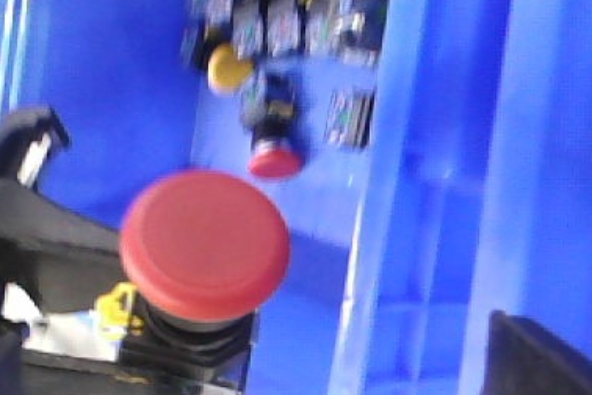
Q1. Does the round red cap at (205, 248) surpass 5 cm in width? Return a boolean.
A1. false

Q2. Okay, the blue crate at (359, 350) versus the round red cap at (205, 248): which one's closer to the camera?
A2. the round red cap

